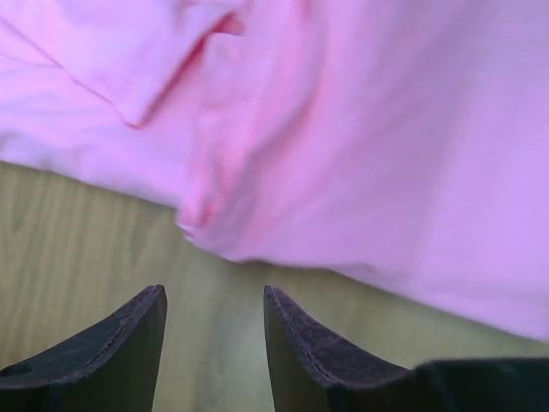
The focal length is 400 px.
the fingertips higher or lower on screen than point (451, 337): higher
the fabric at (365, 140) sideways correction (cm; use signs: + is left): -8.1
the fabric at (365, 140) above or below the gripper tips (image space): above
